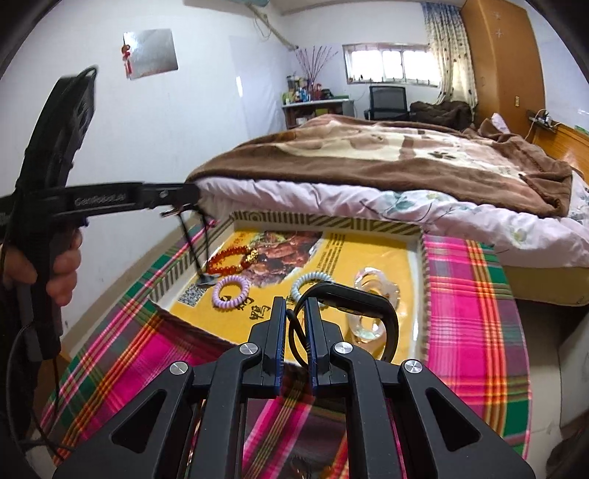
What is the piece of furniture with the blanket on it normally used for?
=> Sleeping or resting
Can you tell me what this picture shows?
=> A black gripper reaches over a tray of coil hair ties and beaded loops on a plaid cloth, while a hand holds another black device at the left and a bed sits behind.
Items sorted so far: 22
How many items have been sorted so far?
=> So far, 22 items have been sorted.
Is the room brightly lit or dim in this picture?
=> The room is brightly lit, with daylight showing through the window.
Determine the distance from the tray at [420, 258] to the point at [182, 176].
=> 1.58 m.
